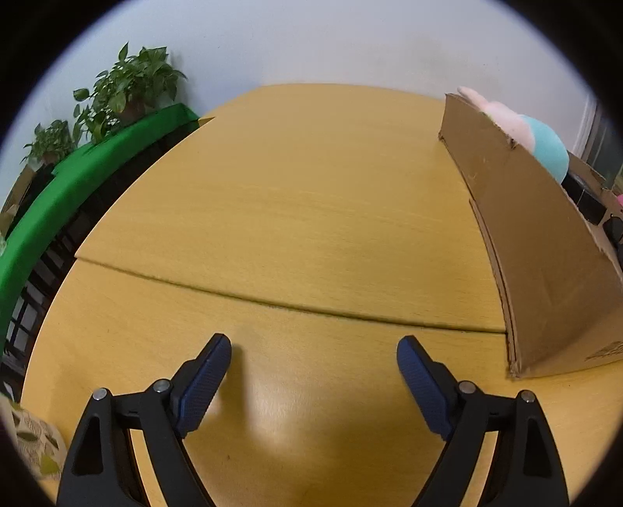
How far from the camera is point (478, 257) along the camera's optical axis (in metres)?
0.14

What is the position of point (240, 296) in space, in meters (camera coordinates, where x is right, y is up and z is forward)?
(-0.040, -0.015, 0.126)

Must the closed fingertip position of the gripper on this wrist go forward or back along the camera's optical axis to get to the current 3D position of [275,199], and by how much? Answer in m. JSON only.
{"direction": "forward", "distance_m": 0.053}

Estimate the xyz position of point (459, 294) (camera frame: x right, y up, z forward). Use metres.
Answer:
(0.086, -0.015, 0.121)

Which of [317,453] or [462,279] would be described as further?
[462,279]

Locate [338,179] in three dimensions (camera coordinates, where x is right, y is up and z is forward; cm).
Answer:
(2.2, 8.0, 20.1)

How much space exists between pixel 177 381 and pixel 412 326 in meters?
0.11

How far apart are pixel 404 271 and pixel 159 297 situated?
0.15 metres

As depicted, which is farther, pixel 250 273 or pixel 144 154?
pixel 144 154

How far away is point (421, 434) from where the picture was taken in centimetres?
8.0

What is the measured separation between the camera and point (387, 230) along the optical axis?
15.4cm

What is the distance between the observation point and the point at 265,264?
0.14 metres

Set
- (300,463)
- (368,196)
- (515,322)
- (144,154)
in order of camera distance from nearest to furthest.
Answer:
(300,463) < (515,322) < (368,196) < (144,154)

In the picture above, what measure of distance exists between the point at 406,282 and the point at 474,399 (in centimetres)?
7.9

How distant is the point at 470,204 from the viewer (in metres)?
0.18

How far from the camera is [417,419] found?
8.4cm

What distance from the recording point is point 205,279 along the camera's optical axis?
5.22 inches

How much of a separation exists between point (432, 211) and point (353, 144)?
138 mm

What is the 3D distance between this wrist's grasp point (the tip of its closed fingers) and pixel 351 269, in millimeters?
41

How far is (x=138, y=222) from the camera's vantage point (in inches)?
6.87

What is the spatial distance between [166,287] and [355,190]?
6.28 inches

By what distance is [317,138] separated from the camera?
262 mm

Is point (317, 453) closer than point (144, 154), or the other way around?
point (317, 453)

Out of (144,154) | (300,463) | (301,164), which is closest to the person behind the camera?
(300,463)

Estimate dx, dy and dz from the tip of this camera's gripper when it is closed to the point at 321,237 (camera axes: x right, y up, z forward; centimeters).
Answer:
(0.6, 5.5, 2.0)

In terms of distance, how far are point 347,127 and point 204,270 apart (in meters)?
0.28

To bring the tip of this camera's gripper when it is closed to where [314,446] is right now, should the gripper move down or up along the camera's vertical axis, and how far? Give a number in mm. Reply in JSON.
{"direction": "down", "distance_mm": 39}
